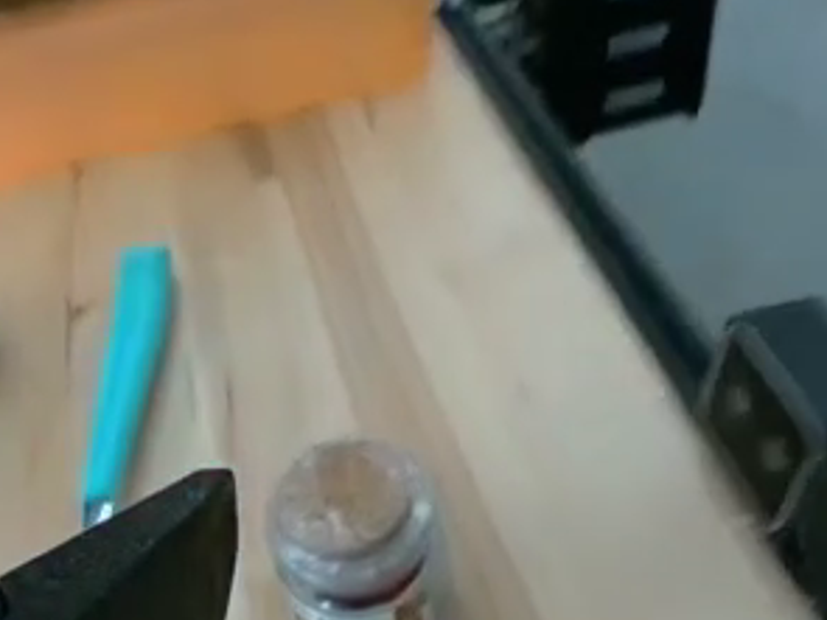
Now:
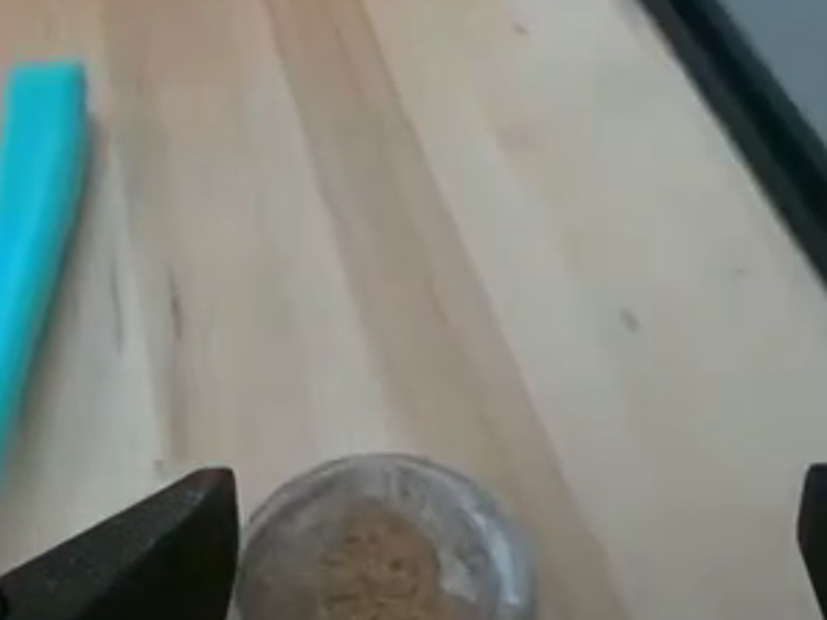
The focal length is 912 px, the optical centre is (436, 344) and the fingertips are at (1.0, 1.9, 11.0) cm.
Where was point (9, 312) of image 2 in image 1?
[124, 398]
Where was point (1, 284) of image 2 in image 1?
[119, 384]
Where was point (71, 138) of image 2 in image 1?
[161, 293]
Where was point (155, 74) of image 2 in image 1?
[214, 250]
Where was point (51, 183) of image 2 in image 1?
[148, 321]
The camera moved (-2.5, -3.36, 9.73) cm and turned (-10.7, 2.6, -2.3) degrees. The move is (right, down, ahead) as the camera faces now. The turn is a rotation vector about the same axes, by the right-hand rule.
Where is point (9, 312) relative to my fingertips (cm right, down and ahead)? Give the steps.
Match in image 1: (124, 398)
Lens distortion: small
Without the rotation = (124, 398) rotated by (10.7, -2.6, 2.3) degrees = (76, 213)
Parallax in y = 213 - 312 = -99 px
Pixels from centre = 213 - 344 = -131 px
Depth = (focal length * move down - pixels from centre * move ahead) / parallax = (912 * (-3.36) - (-131) * 9.73) / (-99) = (-3064.32 - (-1274.63)) / (-99) = -1789.69 / (-99) = 18.1 cm
Right of the camera = (x - centre x) * depth / focal length = (9 - 436) * 18.1 / 912 = -8.5 cm
Down from the camera = (y - centre y) * depth / focal length = (312 - 344) * 18.1 / 912 = -0.6 cm
Offset = (right, down, depth) - fingertips = (-8.5, -0.6, 18.1) - (1.0, 1.9, 11.0) = (-9.5, -2.5, 7.1) cm
Between the fingers? no
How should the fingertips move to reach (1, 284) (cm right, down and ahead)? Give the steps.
Match in image 1: (119, 384)
Lens distortion: small
Without the rotation = (119, 384) rotated by (10.7, -2.6, 2.3) degrees = (70, 198)
Parallax in y = 198 - 284 = -86 px
Pixels from centre = 198 - 344 = -146 px
Depth = (focal length * move down - pixels from centre * move ahead) / parallax = (912 * (-3.36) - (-146) * 9.73) / (-86) = (-3064.32 - (-1420.58)) / (-86) = -1643.74 / (-86) = 19.1 cm
Right of the camera = (x - centre x) * depth / focal length = (1 - 436) * 19.1 / 912 = -9.1 cm
Down from the camera = (y - centre y) * depth / focal length = (284 - 344) * 19.1 / 912 = -1.3 cm
Offset = (right, down, depth) - fingertips = (-9.1, -1.3, 19.1) - (1.0, 1.9, 11.0) = (-10.1, -3.2, 8.1) cm
Between the fingers? no
